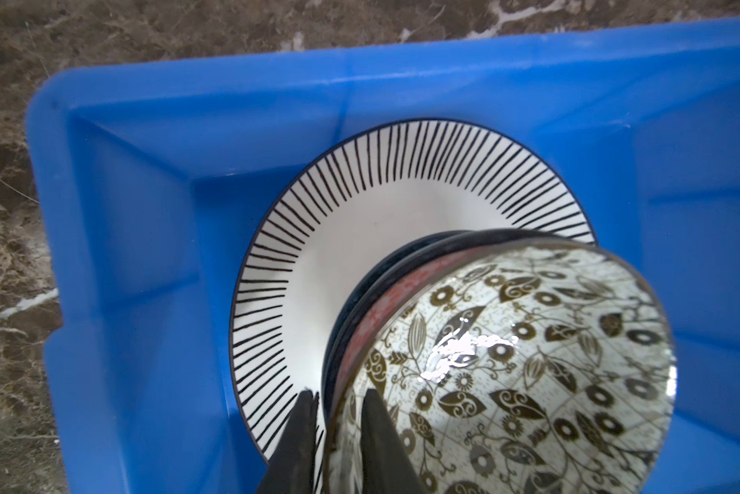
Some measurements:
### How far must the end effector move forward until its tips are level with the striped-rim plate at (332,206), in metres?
About 0.08 metres.

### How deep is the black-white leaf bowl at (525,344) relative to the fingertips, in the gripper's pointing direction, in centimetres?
3 centimetres more.

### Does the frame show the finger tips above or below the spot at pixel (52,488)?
The finger tips appear above the spot at pixel (52,488) in the frame.

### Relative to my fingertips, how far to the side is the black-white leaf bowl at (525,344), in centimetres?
Best guess: 9 centimetres to the right.

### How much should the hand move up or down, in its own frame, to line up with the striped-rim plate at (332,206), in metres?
It's 0.04 metres up in the gripper's frame.

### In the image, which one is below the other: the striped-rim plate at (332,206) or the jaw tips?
In the image, the jaw tips are below the striped-rim plate at (332,206).

